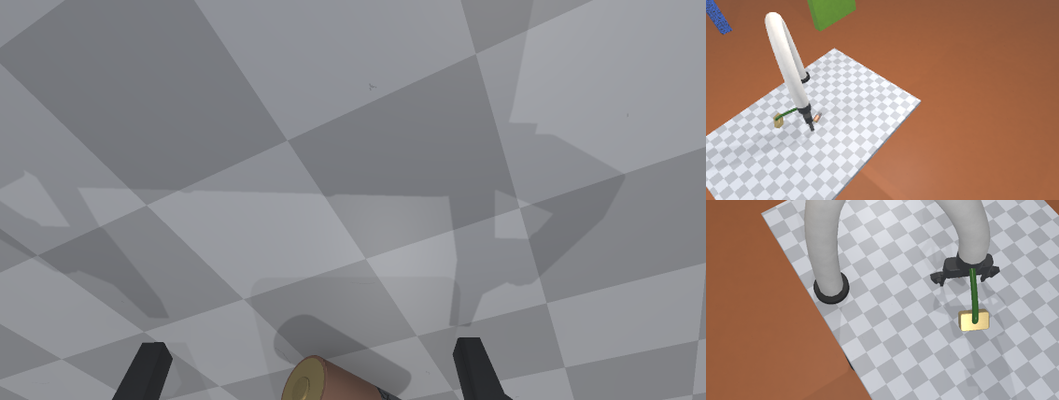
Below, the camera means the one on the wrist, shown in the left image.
Quick one: the battery @ (337, 399) or the surface at (704, 63), which is farther out from the camera?
Answer: the battery @ (337, 399)
Which is more close to camera, the surface at (696, 360) or the surface at (284, 58)?
Answer: the surface at (284, 58)
From the camera's point of view, how much farther is the surface at (86, 371) than the surface at (616, 307) in cm?
Answer: 2.6cm
How far into the scene is the surface at (621, 108), counting from the camera in cm?
Answer: 8.8cm
Say the depth of the surface at (324, 215). Give it in cm.
Answer: 10.6cm
How far is the battery @ (337, 399) located from the surface at (704, 63) in cm?
Answer: 13.4cm
